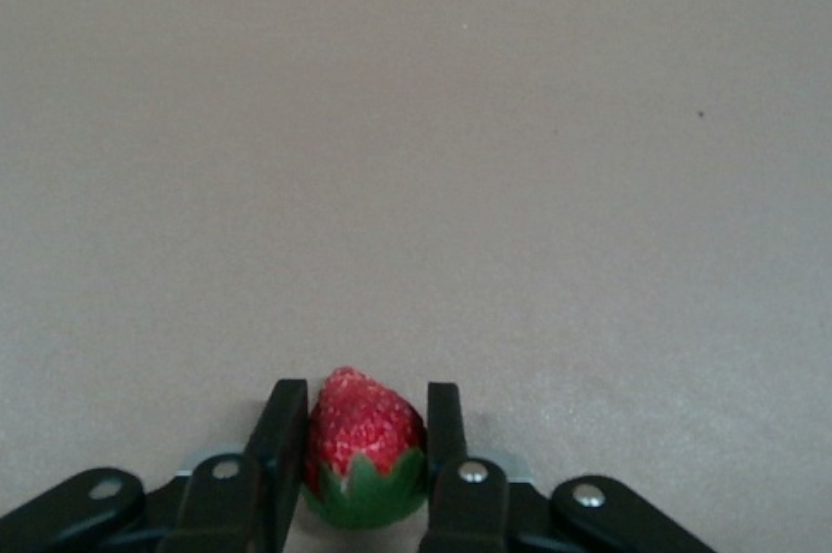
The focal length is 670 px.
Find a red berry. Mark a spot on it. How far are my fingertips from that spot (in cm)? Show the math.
Where the fingertips would meet: pixel (365, 446), depth ≈ 16.4 cm
Red berry: pixel (365, 447), depth ≈ 13.8 cm
Ahead = object depth - fingertip depth = 13.8 - 16.4 = -2.6 cm
Right of the fingertips ≈ 0.1 cm
Down from the fingertips ≈ -1.0 cm
Total distance = sqrt(ahead^2 + right^2 + down^2) = sqrt((-2.6)^2 + 0.1^2 + (-1.0)^2) = 2.8 cm
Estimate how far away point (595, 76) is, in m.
0.227
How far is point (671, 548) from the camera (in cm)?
9.7
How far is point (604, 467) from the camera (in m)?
0.170
